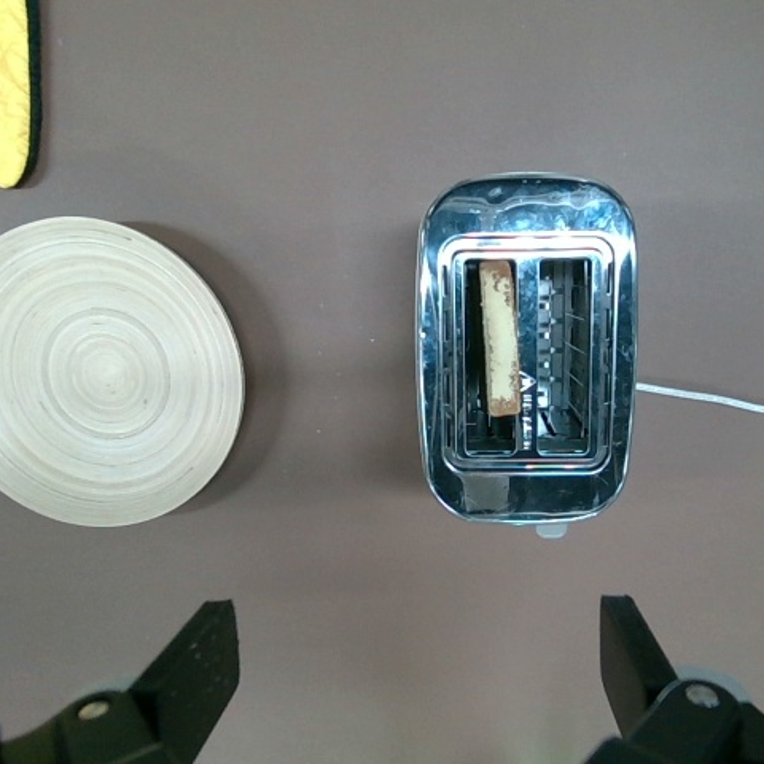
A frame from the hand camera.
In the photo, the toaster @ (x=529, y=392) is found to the right of the gripper.
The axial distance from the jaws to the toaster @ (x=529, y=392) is 27.8 centimetres.
